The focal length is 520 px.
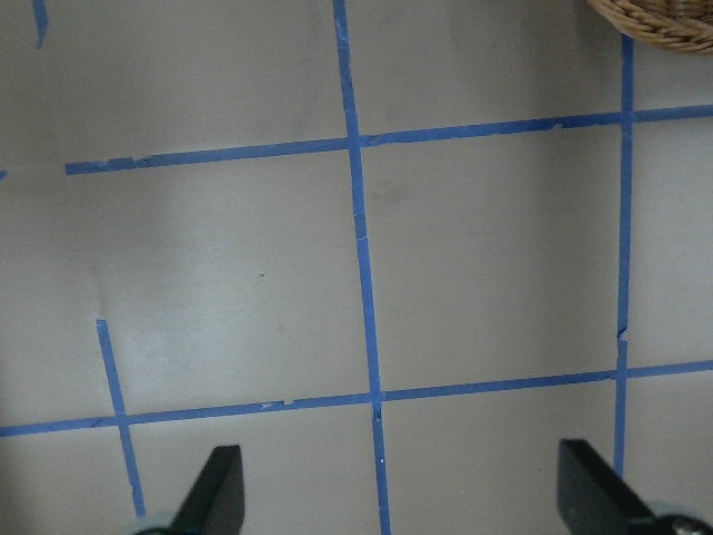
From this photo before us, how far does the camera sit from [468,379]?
0.499 m

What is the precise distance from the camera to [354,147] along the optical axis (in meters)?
0.447

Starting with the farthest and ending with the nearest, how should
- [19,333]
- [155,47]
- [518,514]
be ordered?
[518,514] → [19,333] → [155,47]

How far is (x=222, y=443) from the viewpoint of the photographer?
0.508 m

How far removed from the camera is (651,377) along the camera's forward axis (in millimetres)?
503

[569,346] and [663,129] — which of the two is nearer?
[663,129]

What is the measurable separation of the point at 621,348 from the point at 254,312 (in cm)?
34.9

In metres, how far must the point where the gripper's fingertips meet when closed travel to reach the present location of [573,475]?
0.051

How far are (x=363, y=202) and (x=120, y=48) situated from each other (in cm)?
23.7

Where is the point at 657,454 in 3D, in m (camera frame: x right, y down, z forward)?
(0.303, 0.189, 0.523)

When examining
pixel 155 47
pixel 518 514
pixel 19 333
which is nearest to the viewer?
pixel 155 47

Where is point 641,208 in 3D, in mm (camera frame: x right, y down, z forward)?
(254, -53, 465)

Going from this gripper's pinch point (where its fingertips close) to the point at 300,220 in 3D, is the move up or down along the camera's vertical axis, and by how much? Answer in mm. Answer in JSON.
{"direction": "up", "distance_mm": 100}

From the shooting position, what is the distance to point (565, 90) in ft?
1.444

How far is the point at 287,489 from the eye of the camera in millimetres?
522

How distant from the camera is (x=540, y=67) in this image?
436 mm

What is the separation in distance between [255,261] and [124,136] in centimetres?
15.3

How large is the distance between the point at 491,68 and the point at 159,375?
40.6 centimetres

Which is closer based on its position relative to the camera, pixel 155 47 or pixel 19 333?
pixel 155 47

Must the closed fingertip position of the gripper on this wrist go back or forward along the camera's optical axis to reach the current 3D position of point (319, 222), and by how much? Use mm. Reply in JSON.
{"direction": "forward", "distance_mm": 300}

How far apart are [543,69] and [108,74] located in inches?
14.28

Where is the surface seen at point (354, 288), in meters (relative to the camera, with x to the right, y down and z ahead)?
(-0.004, 0.019, 0.475)

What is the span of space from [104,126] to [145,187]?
6.0cm

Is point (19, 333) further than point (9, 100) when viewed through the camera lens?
Yes

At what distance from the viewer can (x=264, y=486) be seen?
52.1 cm

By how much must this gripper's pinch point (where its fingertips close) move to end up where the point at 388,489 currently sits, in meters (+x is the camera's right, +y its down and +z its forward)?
(0.018, 0.167, 0.364)

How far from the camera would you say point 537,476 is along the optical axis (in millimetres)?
525
